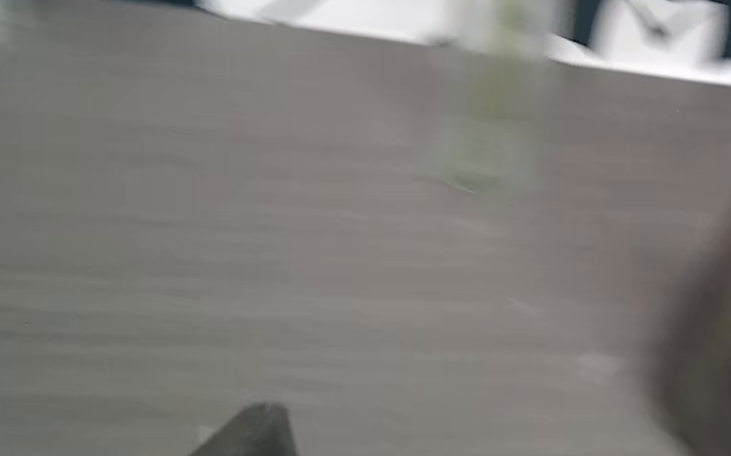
> Estimate depth: the spot at [305, 30]. In cm, please. Answer in a sentence.
The spot at [305, 30] sits 63.2cm from the camera.
> Please tell me the depth of the spot at [533, 322] as seen from the camera. In cm, please. Answer in a sentence.
The camera depth at the spot at [533, 322] is 38.8cm.
> Please report the distance between the lens and the spot at [198, 117]. In cm, please. Answer in a sentence.
In this image, the depth of the spot at [198, 117] is roughly 53.0cm.
> I'm trying to tell which is farther from the camera, the spot at [604, 18] or the spot at [449, 201]. Answer in a sentence.
In terms of distance to the camera, between the spot at [604, 18] and the spot at [449, 201] the larger belongs to the spot at [604, 18].
> What depth does the camera see the spot at [230, 412] at? In cm, please. Answer in a sentence.
The spot at [230, 412] lies at roughly 36.1cm from the camera.
